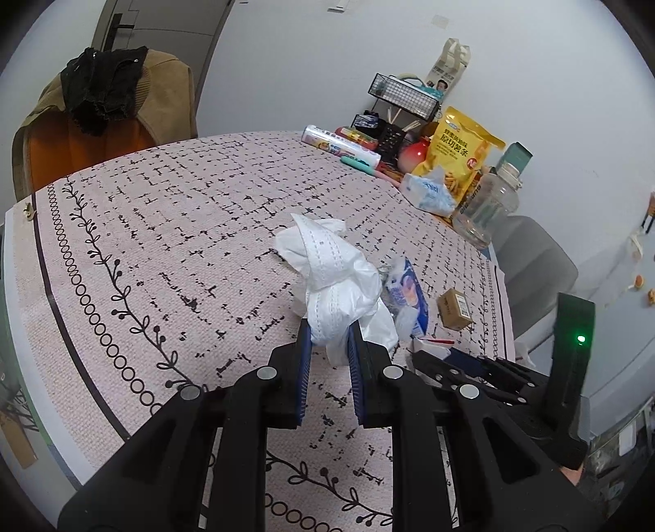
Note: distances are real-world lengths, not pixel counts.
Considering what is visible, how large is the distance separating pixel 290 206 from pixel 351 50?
102.5cm

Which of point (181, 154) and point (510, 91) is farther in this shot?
point (510, 91)

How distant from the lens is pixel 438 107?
28.00 inches

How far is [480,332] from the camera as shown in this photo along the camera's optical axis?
1.013 ft

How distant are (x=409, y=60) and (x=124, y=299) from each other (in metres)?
1.17

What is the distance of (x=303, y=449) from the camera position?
0.14 metres

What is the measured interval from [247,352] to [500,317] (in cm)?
41.9

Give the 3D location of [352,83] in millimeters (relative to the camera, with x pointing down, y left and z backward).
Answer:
(-802, -116, -911)

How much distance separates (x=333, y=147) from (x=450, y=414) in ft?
1.98

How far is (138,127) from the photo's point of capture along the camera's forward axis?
0.43 meters

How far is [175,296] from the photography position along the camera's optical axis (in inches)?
6.95

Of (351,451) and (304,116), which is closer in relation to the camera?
(351,451)

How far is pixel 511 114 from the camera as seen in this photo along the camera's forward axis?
654 mm

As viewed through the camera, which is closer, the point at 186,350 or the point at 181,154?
the point at 186,350

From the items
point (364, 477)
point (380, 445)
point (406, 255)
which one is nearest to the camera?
point (364, 477)

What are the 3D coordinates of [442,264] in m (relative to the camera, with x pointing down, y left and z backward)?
(0.003, -0.199, -0.401)

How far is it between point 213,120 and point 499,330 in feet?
5.90

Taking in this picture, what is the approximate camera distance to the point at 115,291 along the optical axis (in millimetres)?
151

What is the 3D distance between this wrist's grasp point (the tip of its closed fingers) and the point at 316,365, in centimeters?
7.3

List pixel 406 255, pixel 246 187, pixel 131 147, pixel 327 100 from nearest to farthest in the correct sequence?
pixel 246 187
pixel 406 255
pixel 131 147
pixel 327 100

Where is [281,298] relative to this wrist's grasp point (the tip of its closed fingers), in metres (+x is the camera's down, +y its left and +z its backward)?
(-0.003, 0.040, -0.091)

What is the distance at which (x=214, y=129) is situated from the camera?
54.54 inches

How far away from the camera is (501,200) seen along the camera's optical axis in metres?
0.48

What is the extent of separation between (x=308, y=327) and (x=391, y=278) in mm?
140

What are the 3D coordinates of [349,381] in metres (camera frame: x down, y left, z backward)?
(0.095, -0.018, -0.187)

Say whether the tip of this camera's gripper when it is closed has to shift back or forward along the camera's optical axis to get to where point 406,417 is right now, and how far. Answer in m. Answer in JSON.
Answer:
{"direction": "back", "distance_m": 0.073}

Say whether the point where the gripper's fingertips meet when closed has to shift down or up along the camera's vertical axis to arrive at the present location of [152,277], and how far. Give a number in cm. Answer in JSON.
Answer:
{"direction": "up", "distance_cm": 2.3}
